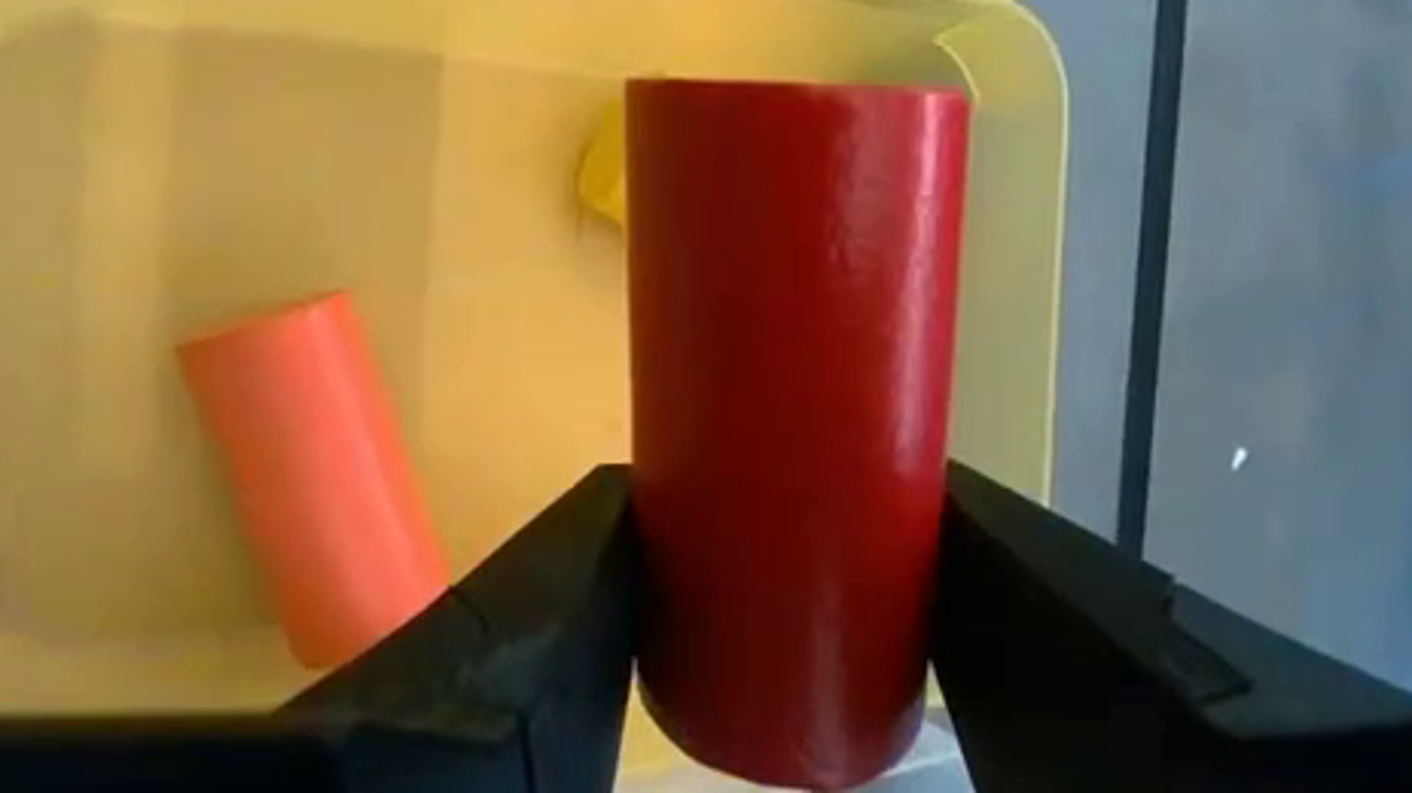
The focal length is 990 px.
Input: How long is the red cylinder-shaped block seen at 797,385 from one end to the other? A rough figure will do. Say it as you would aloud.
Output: Six centimetres
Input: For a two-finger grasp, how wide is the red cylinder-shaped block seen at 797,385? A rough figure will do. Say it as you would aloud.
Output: Three centimetres
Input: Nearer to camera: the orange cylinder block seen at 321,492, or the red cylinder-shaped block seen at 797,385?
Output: The red cylinder-shaped block
